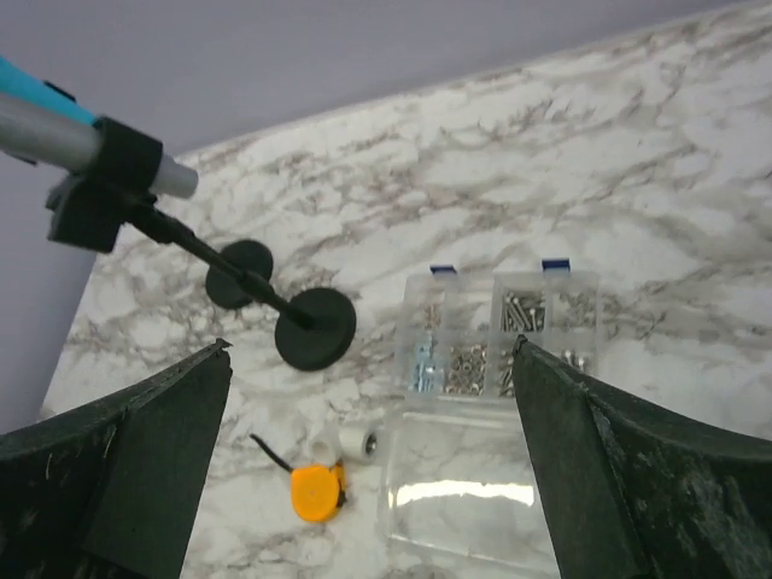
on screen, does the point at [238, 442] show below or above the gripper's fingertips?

The point at [238, 442] appears below the gripper's fingertips in the image.

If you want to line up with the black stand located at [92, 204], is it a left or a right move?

Left, no doubt.

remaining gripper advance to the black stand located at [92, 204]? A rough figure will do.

Roughly 18 centimetres.

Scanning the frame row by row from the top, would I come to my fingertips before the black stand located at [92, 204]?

No.

